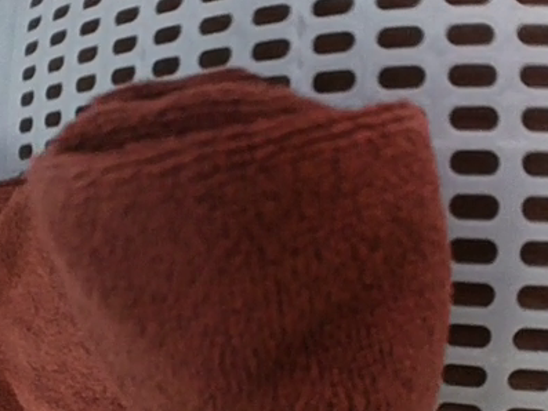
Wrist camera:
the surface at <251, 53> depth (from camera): 11.3 cm
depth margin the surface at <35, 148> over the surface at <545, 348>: 6.2 cm
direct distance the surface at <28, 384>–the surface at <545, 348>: 15.0 cm
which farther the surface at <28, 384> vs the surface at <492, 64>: the surface at <28, 384>
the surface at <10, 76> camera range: 15.5 cm
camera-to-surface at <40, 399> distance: 12.8 cm
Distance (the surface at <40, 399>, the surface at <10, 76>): 11.8 cm
